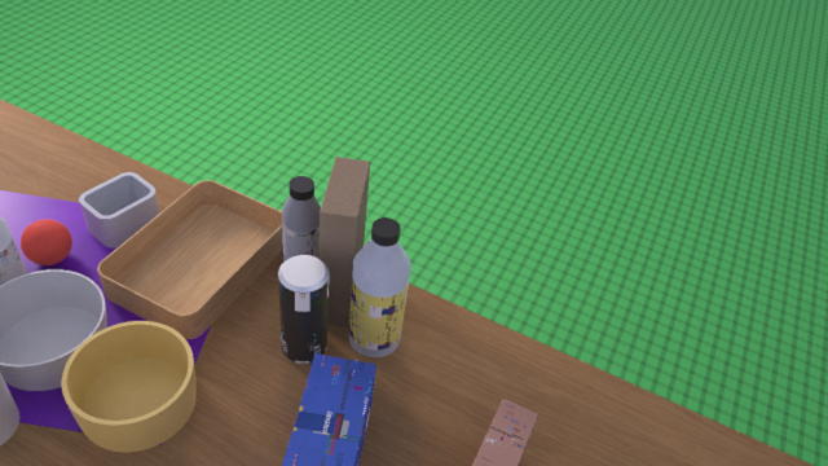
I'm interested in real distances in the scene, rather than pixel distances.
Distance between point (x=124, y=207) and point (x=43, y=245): 103 millimetres
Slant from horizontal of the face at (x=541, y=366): 0 degrees
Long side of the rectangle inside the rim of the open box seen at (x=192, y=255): 200 millimetres
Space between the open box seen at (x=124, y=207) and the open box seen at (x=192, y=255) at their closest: 23 millimetres
